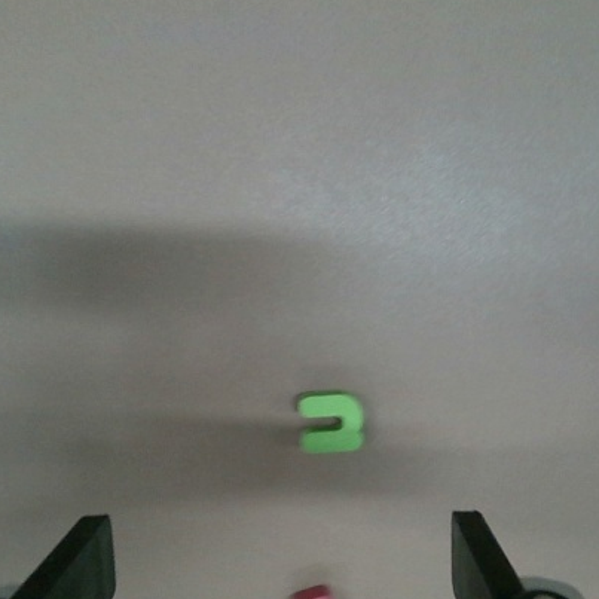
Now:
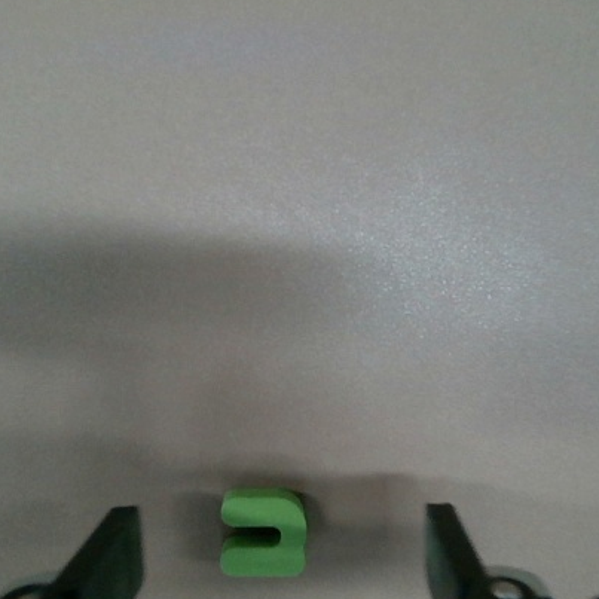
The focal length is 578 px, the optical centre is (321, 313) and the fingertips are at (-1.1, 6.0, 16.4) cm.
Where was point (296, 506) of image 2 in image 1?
[353, 402]
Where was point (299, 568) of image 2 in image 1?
[358, 443]
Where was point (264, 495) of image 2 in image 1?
[328, 396]
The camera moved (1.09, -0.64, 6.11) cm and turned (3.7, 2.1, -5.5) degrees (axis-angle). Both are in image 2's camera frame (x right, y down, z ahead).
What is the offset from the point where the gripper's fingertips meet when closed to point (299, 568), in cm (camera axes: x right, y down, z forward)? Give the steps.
In image 1: (358, 443)
Lens distortion: small
With the camera's turn undone = (358, 443) rotated by (-3.7, -2.1, 5.5) degrees = (323, 485)
Parallax in y = 485 - 568 = -83 px
Pixels from centre = 485 - 313 = 172 px
Depth = (focal length * move down - pixels from centre * move ahead) / parallax = (578 * (-0.64) - 172 * 6.11) / (-83) = (-369.92 - 1050.92) / (-83) = -1420.84 / (-83) = 17.1 cm
Right of the camera = (x - centre x) * depth / focal length = (299 - 321) * 17.1 / 578 = -0.7 cm
Down from the camera = (y - centre y) * depth / focal length = (568 - 313) * 17.1 / 578 = 7.5 cm
From the fingertips = (right, down, depth) - fingertips = (-0.7, 7.5, 17.1) - (-1.1, 6.0, 16.4) = (0.4, 1.5, 0.7) cm
If I closed now, would that point be between the fingertips? maybe
